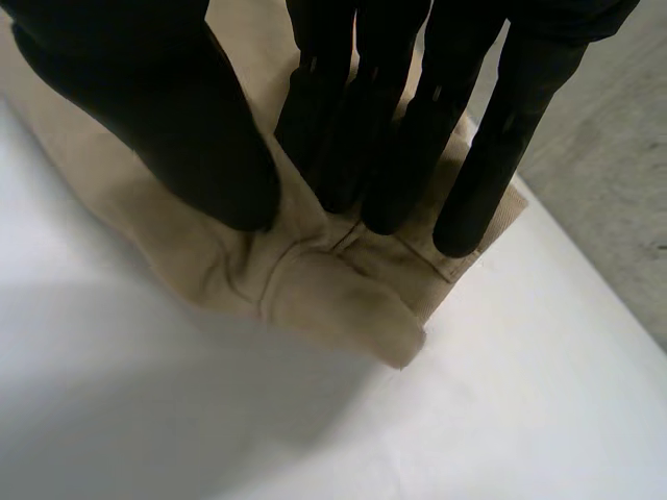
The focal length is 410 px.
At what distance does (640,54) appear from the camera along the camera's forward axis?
551 millimetres

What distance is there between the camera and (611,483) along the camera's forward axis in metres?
0.238

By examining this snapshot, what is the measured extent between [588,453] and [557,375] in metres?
0.053

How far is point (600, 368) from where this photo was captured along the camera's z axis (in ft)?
1.125

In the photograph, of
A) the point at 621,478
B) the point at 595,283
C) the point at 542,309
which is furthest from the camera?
the point at 595,283

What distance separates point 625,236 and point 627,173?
87 millimetres

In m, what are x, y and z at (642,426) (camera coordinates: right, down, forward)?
(0.245, 0.141, 0.318)

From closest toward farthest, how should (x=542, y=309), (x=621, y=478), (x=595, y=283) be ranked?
(x=621, y=478) < (x=542, y=309) < (x=595, y=283)

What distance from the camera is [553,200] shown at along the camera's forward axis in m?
0.625

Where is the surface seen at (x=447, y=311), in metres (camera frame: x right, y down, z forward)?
(0.072, 0.040, 0.251)

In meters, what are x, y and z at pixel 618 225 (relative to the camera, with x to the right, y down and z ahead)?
(0.399, -0.029, 0.563)

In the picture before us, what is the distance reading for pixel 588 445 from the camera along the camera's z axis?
25.0 cm

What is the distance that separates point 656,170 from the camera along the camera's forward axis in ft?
1.754

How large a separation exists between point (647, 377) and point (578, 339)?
0.125 m

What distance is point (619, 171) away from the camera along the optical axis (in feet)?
1.851

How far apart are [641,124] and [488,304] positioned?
0.453 m

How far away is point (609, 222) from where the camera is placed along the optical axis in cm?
57.0

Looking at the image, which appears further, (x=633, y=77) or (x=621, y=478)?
(x=633, y=77)

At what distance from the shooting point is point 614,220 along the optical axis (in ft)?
1.857

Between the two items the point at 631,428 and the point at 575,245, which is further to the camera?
the point at 575,245

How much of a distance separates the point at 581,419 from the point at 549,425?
0.044 metres

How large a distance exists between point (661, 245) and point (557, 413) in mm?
414

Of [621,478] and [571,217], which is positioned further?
[571,217]
